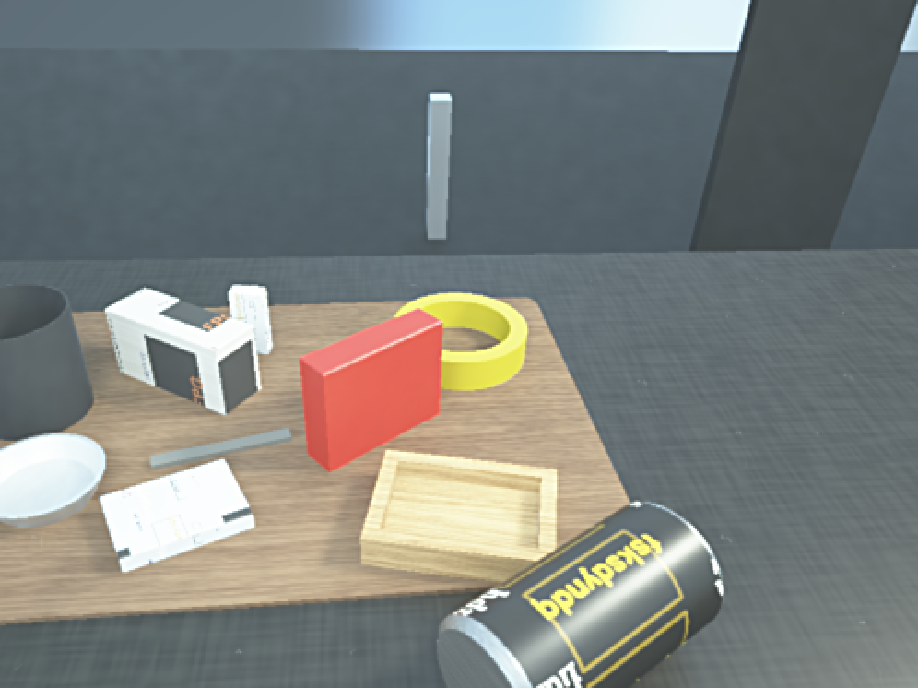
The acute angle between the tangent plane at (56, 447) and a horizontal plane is 62 degrees.
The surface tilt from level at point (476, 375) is 90 degrees.
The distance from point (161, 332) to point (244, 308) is 7cm.
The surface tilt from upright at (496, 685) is 0 degrees.
